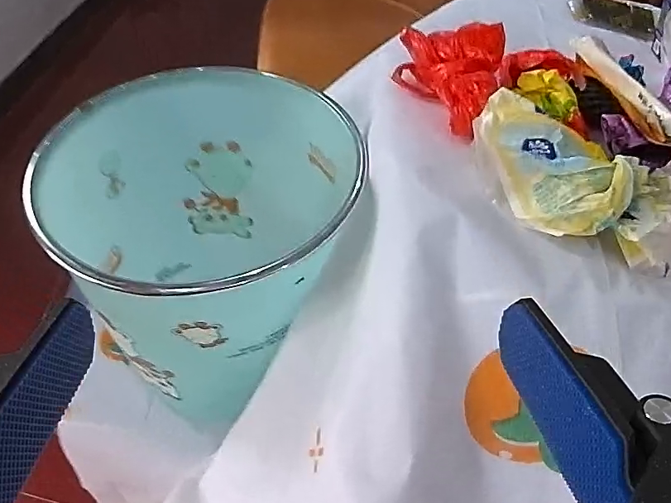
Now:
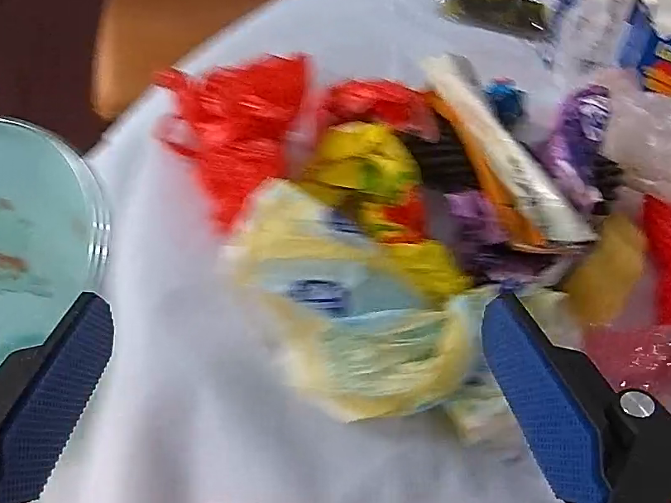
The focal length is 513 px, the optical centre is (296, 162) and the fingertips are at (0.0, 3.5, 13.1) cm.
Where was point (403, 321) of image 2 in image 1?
[589, 164]
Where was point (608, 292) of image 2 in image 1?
out of view
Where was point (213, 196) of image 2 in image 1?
[450, 105]
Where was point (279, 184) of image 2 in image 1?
[503, 89]
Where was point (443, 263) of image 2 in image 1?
[602, 154]
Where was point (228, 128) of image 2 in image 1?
[454, 66]
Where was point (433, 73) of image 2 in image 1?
[579, 47]
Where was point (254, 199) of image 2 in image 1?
[488, 97]
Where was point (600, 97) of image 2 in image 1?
out of view
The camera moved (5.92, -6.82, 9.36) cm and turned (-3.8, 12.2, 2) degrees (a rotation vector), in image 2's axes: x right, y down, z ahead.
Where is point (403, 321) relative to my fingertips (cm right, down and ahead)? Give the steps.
In image 1: (589, 164)
Lens distortion: large, but it has little effect on this depth
Without the rotation = (589, 164) rotated by (3.8, -12.2, -2) degrees = (458, 124)
Shift in y = 124 - 321 = -197 px
Pixels from centre = 124 - 162 = -38 px
Depth = (focal length * move down - pixels from centre * move ahead) / shift = (513 * (-6.82) - (-38) * 9.36) / (-197) = (-3498.66 - (-355.68)) / (-197) = -3142.98 / (-197) = 16.0 cm
Right of the camera: about 3.5 cm
Down from the camera: about 5.2 cm
From the fingertips = (right, down, depth) - fingertips = (3.5, 5.2, 16.0) - (0.0, 3.5, 13.1) = (3.5, 1.7, 2.9) cm
Between the fingers? no
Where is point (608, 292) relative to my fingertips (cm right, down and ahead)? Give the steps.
In image 1: out of view, so can't triangulate
Depth by eye: about 18.9 cm
Right of the camera: about 13.7 cm
Down from the camera: about 5.7 cm
From the fingertips = (right, down, depth) - fingertips = (13.7, 5.7, 18.9) - (0.0, 3.5, 13.1) = (13.7, 2.2, 5.8) cm
Between the fingers? no
